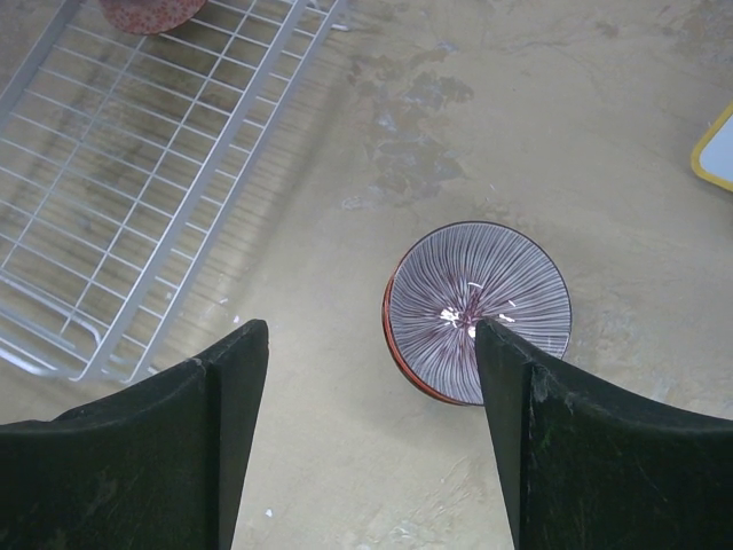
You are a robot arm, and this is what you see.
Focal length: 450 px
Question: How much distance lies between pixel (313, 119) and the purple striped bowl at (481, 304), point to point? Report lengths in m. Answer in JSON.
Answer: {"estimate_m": 0.264}

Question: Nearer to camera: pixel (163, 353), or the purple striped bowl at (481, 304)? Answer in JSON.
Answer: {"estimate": "purple striped bowl at (481, 304)"}

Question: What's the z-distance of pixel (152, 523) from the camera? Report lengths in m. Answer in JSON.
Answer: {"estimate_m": 0.075}

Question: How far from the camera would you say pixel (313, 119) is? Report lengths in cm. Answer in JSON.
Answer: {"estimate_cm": 44.6}

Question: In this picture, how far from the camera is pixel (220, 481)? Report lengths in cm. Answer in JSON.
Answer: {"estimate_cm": 10.3}

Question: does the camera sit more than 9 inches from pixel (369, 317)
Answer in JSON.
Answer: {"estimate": true}

